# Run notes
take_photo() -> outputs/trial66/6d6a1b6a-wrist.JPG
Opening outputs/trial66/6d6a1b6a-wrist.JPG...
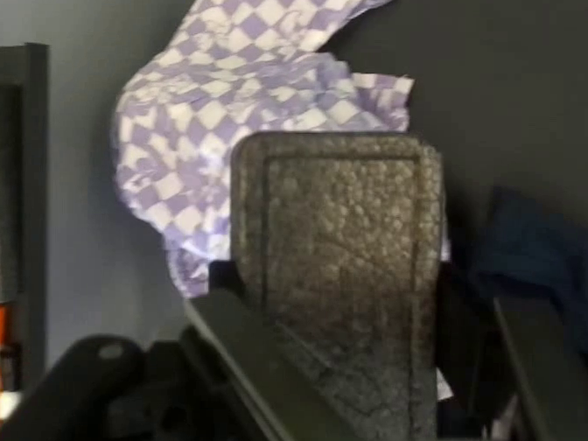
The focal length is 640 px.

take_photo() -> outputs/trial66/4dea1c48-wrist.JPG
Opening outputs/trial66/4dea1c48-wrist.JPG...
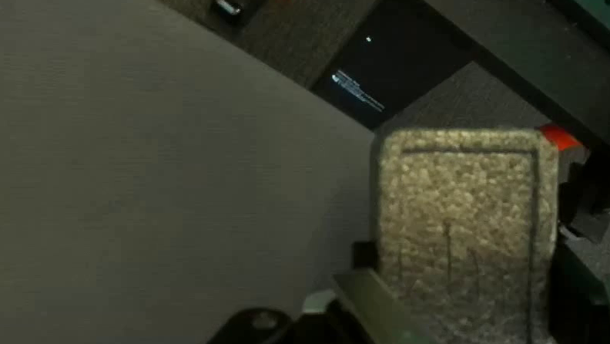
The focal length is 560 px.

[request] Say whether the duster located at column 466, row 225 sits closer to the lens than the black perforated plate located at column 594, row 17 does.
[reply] Yes
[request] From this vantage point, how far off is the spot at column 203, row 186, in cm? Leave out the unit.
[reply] 22.1
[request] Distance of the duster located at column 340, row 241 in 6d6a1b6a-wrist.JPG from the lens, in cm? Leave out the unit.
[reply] 16.1
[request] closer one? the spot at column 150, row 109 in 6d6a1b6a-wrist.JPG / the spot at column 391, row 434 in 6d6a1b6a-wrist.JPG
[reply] spot at column 391, row 434 in 6d6a1b6a-wrist.JPG
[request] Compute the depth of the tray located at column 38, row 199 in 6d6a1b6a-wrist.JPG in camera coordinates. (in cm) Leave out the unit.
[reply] 37.2
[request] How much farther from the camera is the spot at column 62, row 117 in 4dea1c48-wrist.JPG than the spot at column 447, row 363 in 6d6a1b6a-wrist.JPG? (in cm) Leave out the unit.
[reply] 5.4
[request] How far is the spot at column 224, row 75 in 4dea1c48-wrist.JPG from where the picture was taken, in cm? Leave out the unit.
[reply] 23.3
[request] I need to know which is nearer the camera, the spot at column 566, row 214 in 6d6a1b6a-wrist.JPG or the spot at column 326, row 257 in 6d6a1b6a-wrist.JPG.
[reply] spot at column 326, row 257 in 6d6a1b6a-wrist.JPG
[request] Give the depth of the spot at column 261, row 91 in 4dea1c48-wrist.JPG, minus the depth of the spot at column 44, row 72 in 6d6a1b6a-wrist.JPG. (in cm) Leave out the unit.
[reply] -13.2
